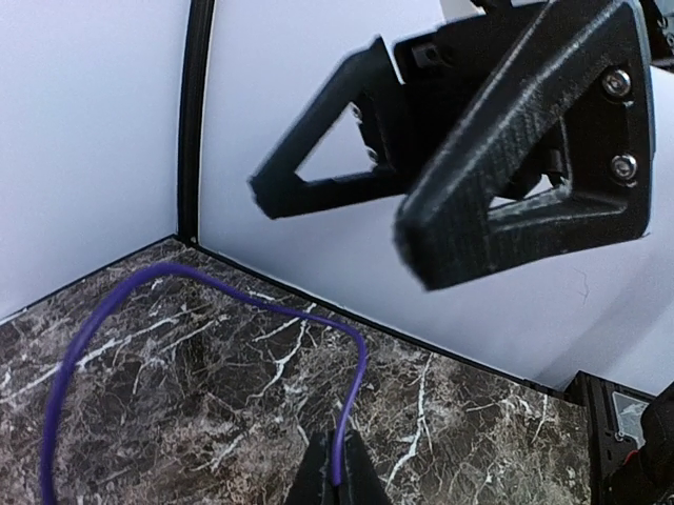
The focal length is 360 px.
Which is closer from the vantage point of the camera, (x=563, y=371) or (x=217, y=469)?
(x=217, y=469)

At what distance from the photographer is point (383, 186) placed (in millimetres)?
155

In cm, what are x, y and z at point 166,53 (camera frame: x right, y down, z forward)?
(-26.0, -32.4, 48.1)

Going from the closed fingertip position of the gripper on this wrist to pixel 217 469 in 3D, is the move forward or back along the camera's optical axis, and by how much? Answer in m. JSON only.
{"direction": "forward", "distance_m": 0.170}

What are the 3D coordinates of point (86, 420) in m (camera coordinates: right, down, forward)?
(-0.230, 0.159, 0.266)

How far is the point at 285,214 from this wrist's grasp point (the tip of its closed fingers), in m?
0.08

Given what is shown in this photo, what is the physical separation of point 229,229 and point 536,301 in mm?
517

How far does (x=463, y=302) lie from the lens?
1.591ft

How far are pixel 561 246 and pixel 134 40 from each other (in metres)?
0.58

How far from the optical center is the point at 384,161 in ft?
0.51

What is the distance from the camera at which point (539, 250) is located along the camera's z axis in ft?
0.20

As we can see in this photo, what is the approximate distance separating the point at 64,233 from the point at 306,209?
476mm

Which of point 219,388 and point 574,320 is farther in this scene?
point 574,320

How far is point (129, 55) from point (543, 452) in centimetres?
74.5

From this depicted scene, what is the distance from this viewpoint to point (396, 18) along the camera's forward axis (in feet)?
1.26

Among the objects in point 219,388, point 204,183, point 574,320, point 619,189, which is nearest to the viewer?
point 619,189

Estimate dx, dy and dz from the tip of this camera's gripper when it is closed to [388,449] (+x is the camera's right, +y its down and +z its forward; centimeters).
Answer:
(5.5, 13.3, 21.6)

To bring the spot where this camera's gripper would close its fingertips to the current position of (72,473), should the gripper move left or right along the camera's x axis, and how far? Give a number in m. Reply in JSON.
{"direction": "left", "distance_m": 0.222}

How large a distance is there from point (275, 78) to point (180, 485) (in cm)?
51.9

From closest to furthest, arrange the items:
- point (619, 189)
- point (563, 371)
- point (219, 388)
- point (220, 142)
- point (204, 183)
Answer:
point (619, 189) → point (219, 388) → point (563, 371) → point (220, 142) → point (204, 183)

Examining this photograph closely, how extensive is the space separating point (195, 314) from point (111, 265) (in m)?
0.19

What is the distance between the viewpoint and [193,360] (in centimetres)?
37.0

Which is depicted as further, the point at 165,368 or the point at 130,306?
the point at 130,306

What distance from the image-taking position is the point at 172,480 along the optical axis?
24.3 centimetres

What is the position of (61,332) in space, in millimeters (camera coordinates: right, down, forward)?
(-325, 97, 351)

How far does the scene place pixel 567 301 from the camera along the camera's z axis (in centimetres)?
41.4

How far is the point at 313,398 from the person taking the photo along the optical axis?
1.165ft
